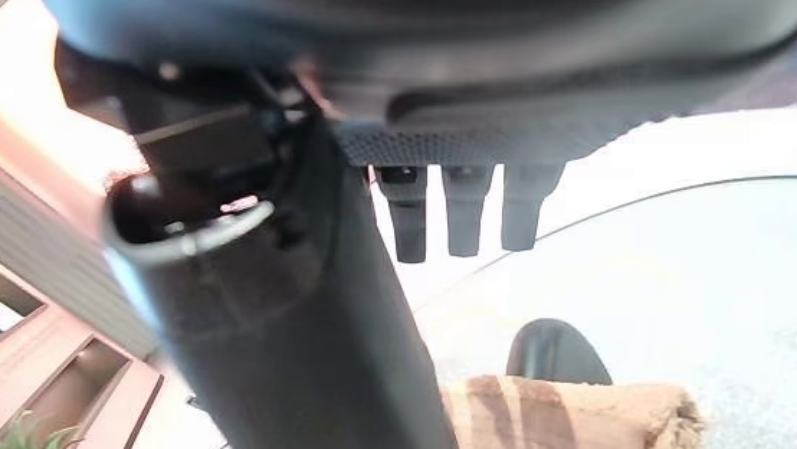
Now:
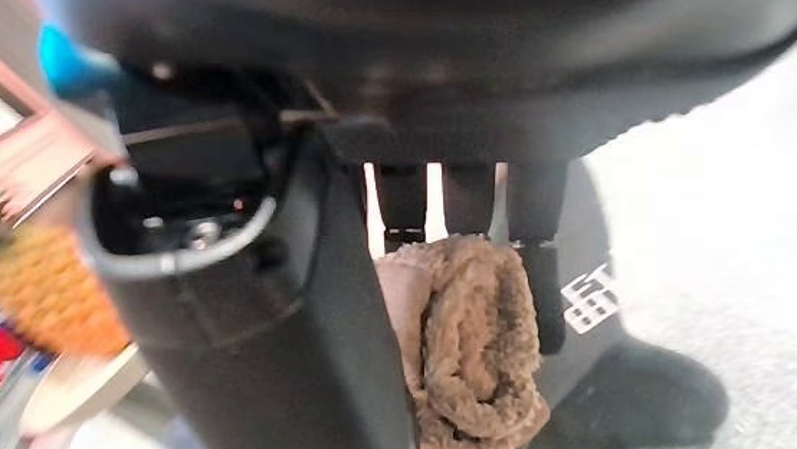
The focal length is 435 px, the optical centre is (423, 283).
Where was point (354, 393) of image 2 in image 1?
on the gripper
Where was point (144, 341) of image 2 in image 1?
on the gripper
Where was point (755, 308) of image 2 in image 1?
[762, 414]
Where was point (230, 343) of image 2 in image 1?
on the gripper
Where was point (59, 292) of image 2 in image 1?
out of view
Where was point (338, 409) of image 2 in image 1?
on the gripper
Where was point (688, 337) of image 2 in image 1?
out of view
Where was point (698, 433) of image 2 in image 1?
out of view
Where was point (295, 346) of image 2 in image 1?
on the gripper
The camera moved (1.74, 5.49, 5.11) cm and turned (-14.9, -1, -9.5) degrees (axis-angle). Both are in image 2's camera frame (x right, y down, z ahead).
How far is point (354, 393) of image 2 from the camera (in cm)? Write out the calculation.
In image 1: it moves with the camera, so can't triangulate
Depth ≈ 7.2 cm
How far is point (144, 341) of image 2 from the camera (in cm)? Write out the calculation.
In image 1: it moves with the camera, so can't triangulate
Depth ≈ 6.0 cm
